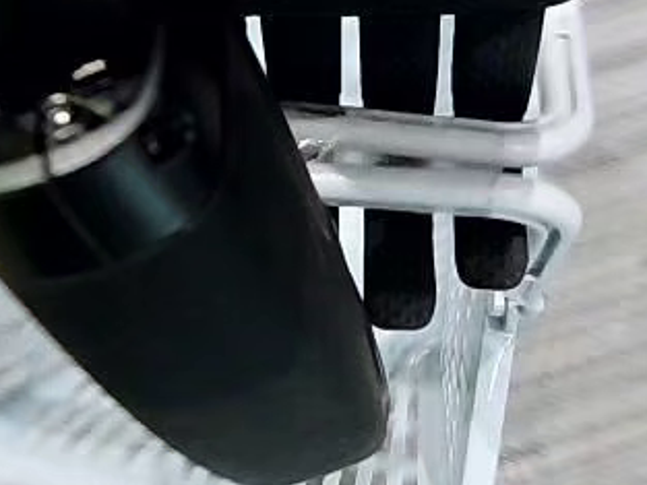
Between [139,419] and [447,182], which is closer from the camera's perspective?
[139,419]

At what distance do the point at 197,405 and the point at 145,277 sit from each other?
0.063 feet

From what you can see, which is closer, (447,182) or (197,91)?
(197,91)

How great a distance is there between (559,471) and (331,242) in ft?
1.963

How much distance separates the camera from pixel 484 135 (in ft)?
0.326

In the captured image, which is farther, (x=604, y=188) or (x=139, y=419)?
(x=604, y=188)

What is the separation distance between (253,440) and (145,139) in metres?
0.041

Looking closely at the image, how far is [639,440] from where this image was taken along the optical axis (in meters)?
0.586

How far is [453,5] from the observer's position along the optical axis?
0.232 feet

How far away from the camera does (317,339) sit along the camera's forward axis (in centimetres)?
7.6

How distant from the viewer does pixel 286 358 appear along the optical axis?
7.4cm

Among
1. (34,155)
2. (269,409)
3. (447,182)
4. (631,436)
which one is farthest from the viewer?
(631,436)

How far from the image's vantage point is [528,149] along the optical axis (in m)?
0.100

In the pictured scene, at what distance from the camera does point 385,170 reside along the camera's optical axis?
0.104 m

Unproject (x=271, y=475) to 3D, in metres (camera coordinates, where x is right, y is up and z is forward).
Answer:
(-0.007, -0.033, 0.090)

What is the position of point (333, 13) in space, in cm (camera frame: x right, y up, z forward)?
(0.1, 2.7, 7.3)

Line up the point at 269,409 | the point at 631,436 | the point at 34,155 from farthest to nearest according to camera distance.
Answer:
the point at 631,436 > the point at 269,409 > the point at 34,155

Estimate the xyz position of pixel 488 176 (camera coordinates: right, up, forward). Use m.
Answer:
(0.027, 0.011, 0.101)

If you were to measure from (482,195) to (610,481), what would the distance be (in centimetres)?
58.1

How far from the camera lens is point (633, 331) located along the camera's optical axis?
2.044 ft

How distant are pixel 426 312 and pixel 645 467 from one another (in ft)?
1.858

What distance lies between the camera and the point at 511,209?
0.103m
